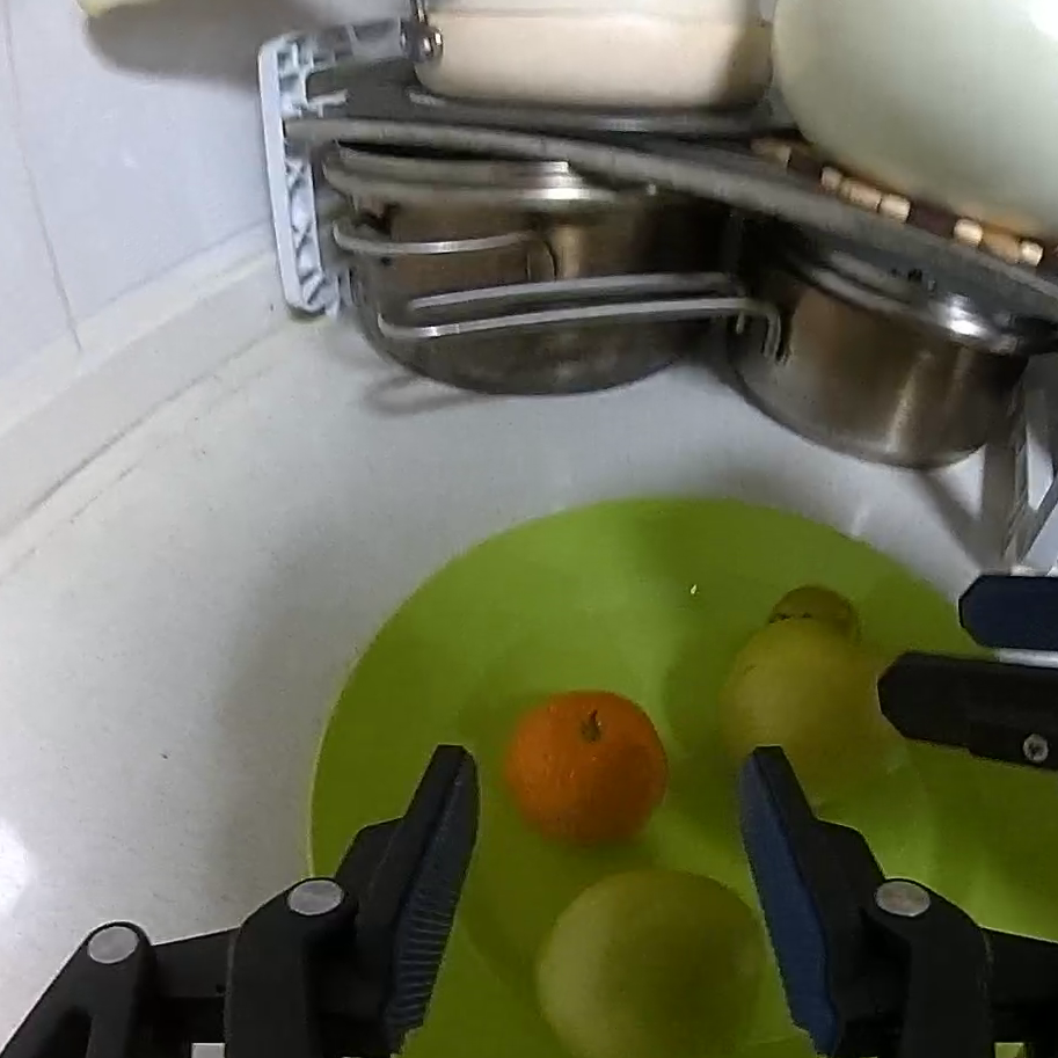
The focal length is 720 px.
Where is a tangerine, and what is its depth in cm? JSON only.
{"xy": [585, 765], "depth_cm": 16.5}
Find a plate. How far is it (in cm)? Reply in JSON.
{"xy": [409, 724], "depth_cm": 19.4}
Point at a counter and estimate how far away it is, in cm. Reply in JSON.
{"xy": [38, 724], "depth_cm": 18.9}
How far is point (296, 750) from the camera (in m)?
0.200
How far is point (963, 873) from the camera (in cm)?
17.8
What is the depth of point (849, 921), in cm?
7.5
